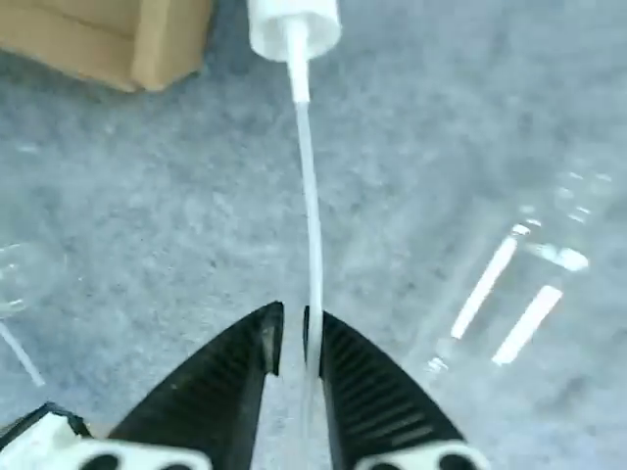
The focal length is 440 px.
Prompt: Depth ordering question: the spot at (533, 403) in front of the spot at (94, 96) relative to the camera? Reply YES or NO.
Response: NO

Prompt: Estimate depth: the spot at (147, 368).
Response: Roughly 21cm

Prompt: How far off is the spot at (392, 60) from whoever took this picture?
Response: Roughly 14cm

Prompt: Determine whether the spot at (448, 93) is positioned at a distance of less than 28cm from the camera. Reply YES or NO.
Response: YES

Prompt: How far back from the lens is the spot at (226, 121)?
Response: Roughly 15cm

